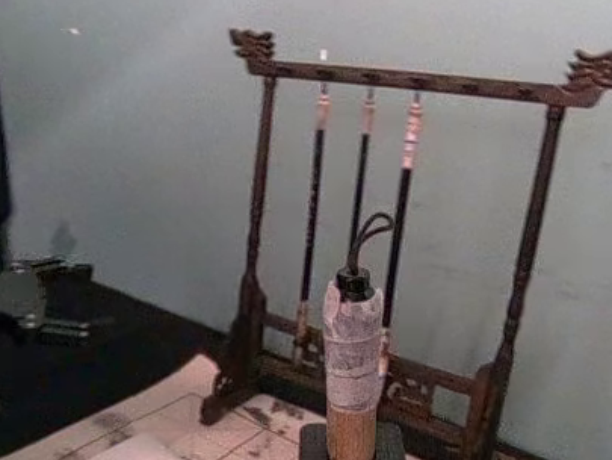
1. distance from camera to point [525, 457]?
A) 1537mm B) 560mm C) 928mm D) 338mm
B)
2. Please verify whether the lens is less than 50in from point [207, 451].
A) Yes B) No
A)
